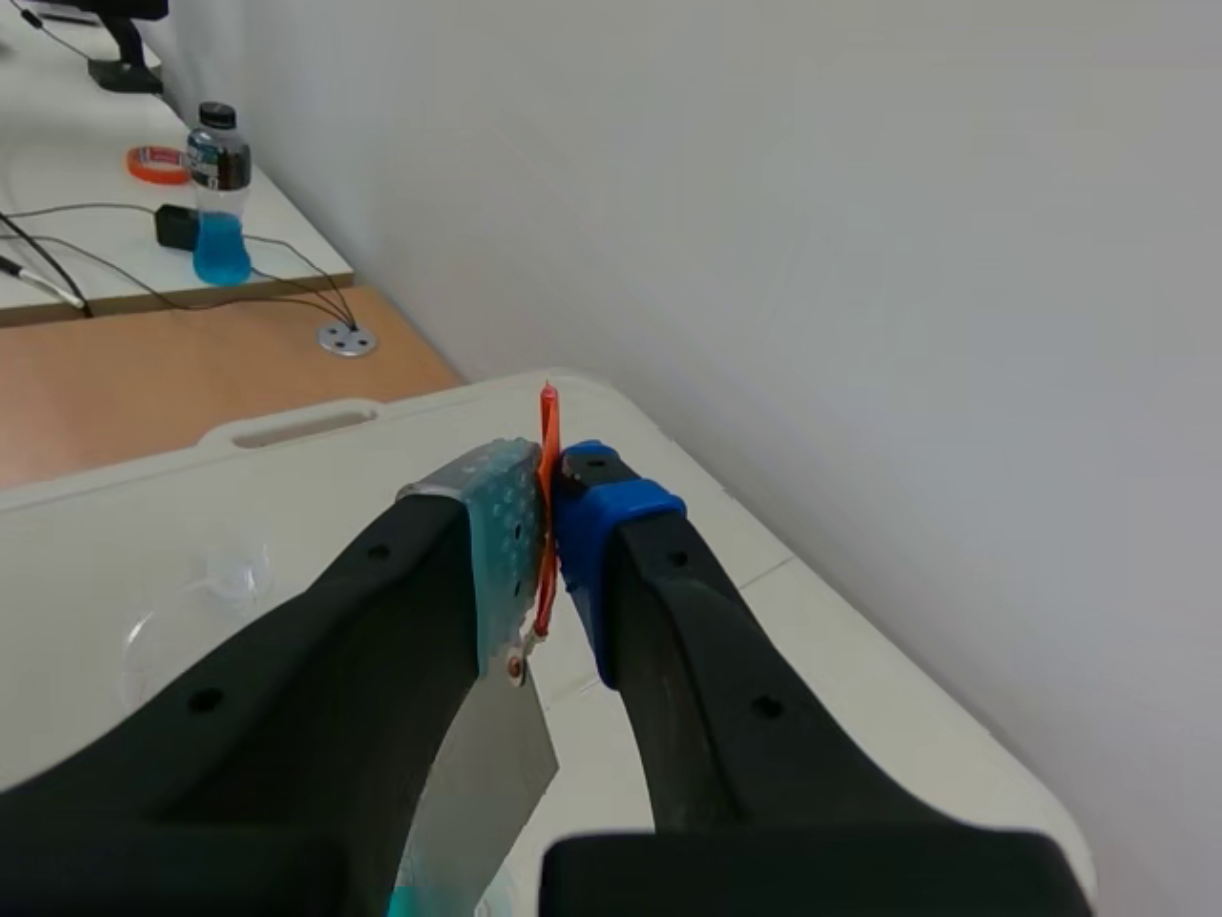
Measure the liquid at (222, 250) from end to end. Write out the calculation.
Physical span: about 9.4 cm
Endpoints: (222, 213), (222, 285)
Apparent span = 285 - 213 = 72 px
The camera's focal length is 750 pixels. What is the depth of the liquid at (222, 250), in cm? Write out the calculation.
Distance from the camera = focal length * physical span / apparent span = 750 * 9.4 / 72 = 97.9 cm
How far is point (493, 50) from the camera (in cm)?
79.4
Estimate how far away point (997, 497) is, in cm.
55.3
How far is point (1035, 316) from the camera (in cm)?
50.1
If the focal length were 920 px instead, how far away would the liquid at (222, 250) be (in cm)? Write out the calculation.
Distance from the camera = focal length * physical span / apparent span = 920 * 9.4 / 72 = 120.1 cm
